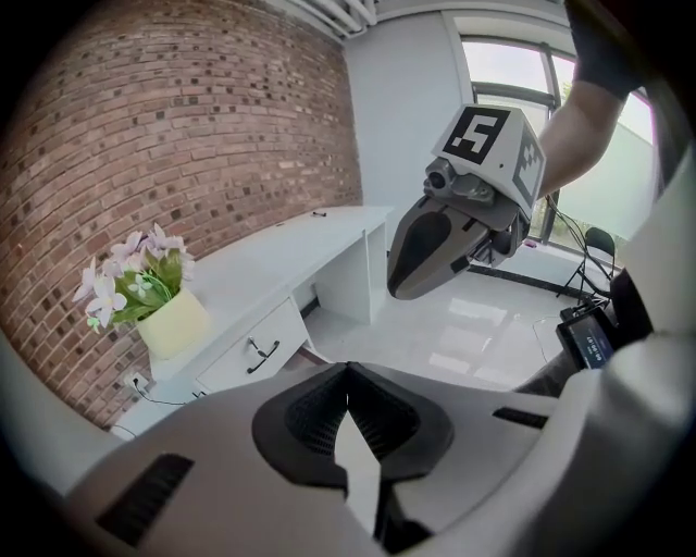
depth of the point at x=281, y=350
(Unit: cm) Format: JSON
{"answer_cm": 45.1}
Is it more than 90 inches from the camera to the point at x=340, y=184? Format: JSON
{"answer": false}
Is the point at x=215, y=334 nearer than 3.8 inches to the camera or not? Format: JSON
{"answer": false}
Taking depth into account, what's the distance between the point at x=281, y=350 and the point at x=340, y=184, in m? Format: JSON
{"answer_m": 1.506}
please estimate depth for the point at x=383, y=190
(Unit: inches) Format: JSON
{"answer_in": 66.5}
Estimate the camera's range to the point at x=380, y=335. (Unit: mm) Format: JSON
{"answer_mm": 1094}
